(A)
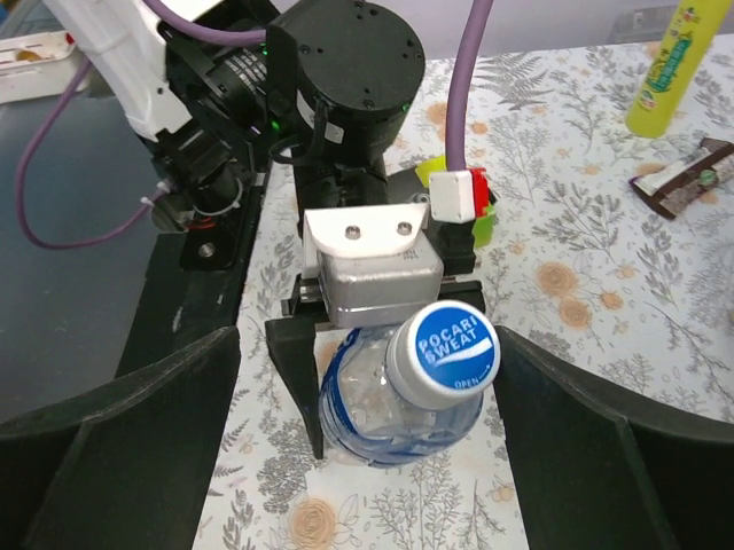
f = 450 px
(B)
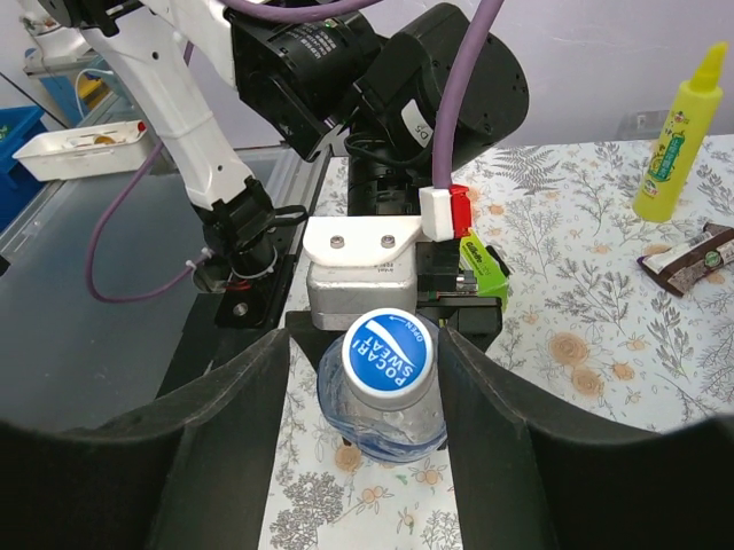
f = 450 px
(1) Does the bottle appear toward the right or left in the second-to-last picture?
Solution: Right.
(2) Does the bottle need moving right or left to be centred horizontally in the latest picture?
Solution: Left.
